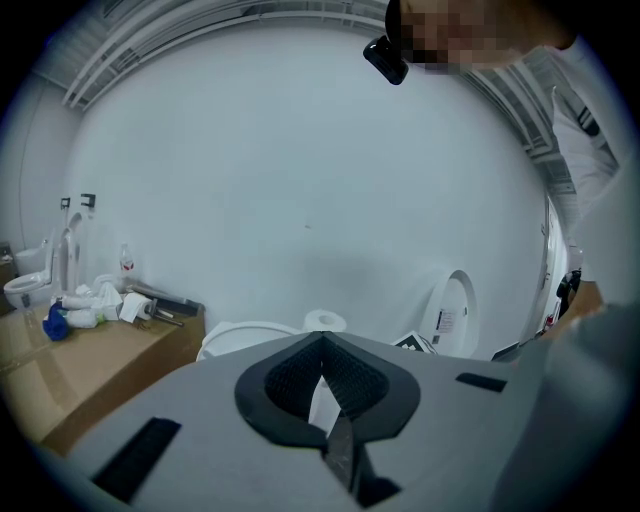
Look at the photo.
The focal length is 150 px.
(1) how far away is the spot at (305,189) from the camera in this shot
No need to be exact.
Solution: 52 centimeters
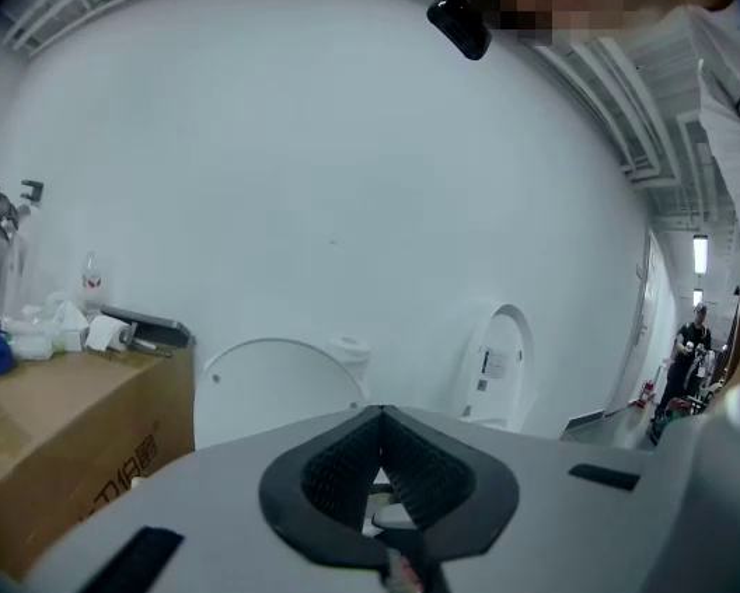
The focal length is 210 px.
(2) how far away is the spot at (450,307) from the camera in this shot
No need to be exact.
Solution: 74 centimeters
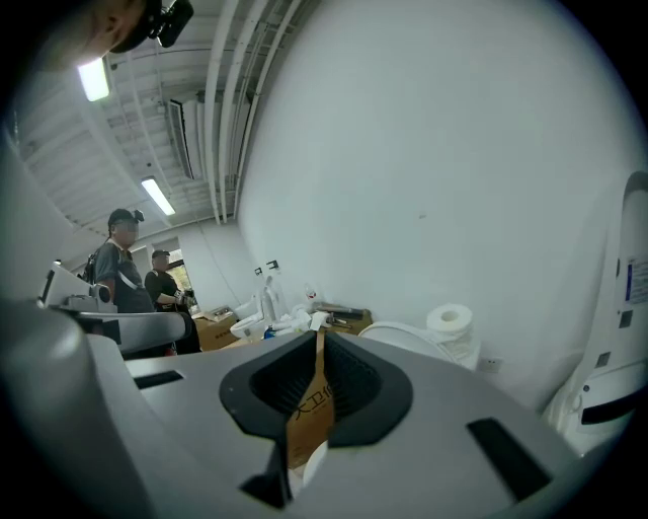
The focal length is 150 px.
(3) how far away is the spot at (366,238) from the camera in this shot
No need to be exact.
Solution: 68 centimeters
